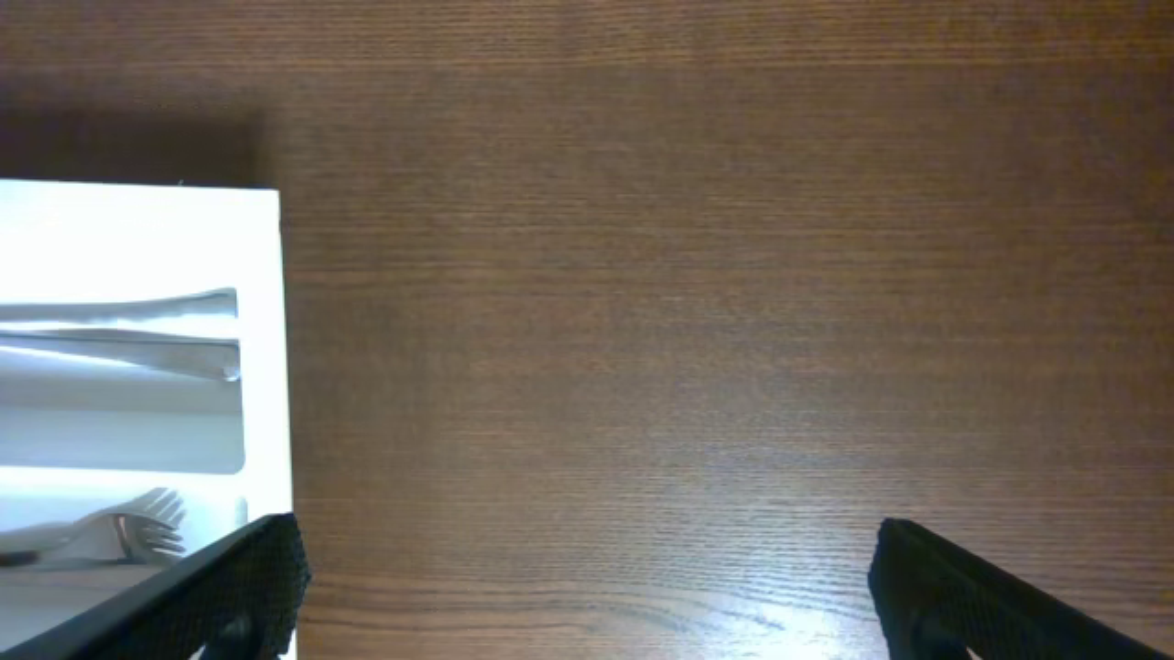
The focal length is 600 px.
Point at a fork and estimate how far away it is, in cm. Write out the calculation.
Location: (123, 534)
Endpoints: (90, 516), (92, 566)
Apparent size = sqrt((92 - 90)^2 + (566 - 516)^2) = 50 px
Physical size ≈ 2.5 cm
Depth = focal length * physical size / apparent size = 600 * 2.5 / 50 = 30.0 cm
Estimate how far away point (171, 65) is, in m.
0.27
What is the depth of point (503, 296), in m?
0.28
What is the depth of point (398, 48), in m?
0.27
